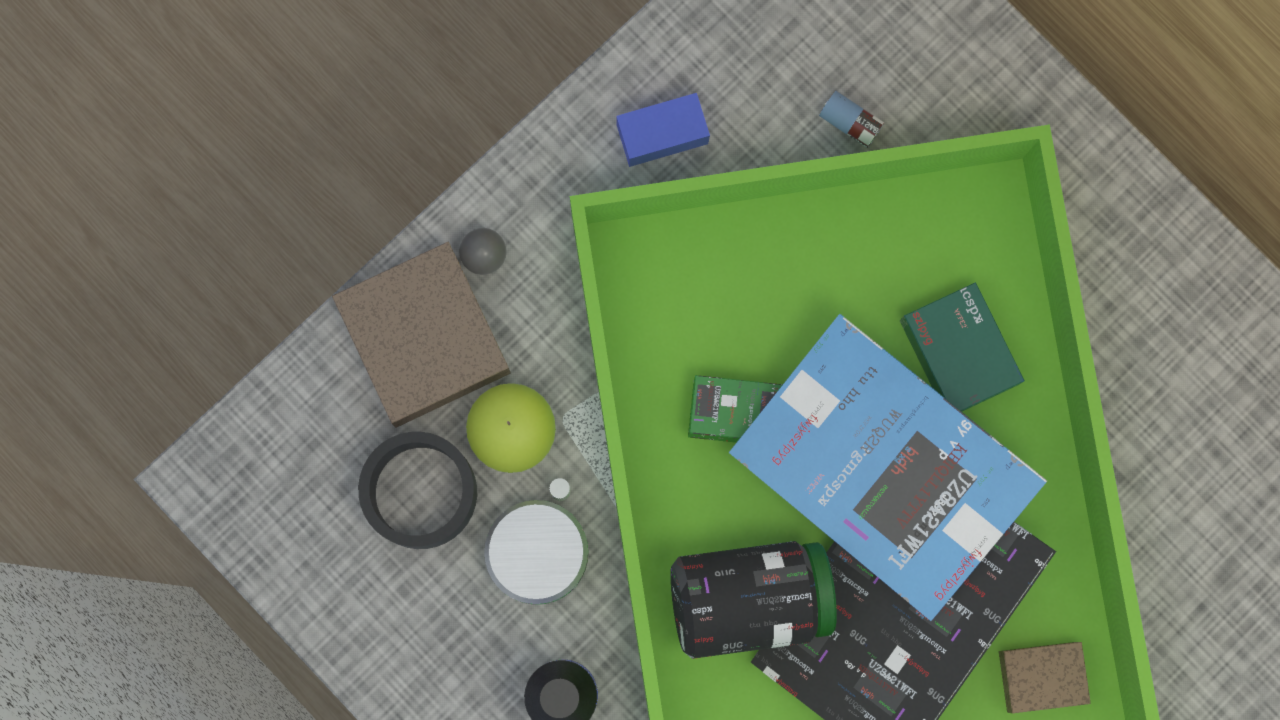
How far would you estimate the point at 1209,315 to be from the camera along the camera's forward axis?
1790 mm

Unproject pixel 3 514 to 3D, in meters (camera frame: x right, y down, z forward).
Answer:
(-0.746, 0.181, 2.466)

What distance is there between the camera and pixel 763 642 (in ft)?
5.417

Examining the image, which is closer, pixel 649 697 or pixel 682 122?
pixel 649 697

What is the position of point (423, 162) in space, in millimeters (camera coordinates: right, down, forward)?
(-260, -237, 2529)

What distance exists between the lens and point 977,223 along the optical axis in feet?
5.889

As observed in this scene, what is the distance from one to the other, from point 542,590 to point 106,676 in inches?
13.94

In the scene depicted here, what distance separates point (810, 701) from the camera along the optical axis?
5.602ft

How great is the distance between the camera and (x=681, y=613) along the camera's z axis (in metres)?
1.650

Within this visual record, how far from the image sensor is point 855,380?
1.690 metres

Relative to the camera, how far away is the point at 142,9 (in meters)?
2.549

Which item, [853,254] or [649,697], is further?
[853,254]

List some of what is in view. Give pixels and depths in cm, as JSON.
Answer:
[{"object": "battery", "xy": [851, 119], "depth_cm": 178.3}]

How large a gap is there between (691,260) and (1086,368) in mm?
341

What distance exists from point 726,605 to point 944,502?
0.641 feet

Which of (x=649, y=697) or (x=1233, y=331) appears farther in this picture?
(x=1233, y=331)

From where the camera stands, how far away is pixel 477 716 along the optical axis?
1738mm

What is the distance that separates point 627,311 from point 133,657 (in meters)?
0.527
